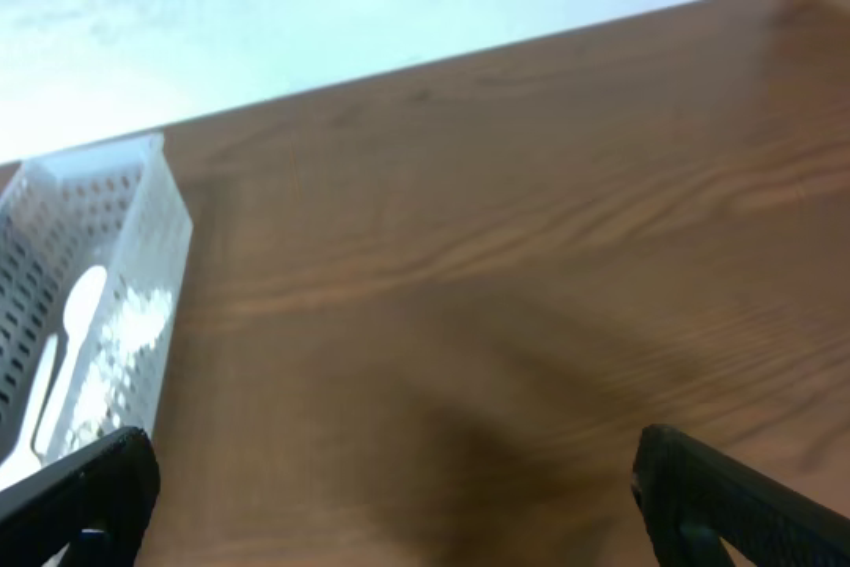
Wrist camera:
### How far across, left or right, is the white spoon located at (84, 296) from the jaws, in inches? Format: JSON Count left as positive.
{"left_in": 9.9}

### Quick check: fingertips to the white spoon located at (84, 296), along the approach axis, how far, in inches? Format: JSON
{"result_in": 11.9}

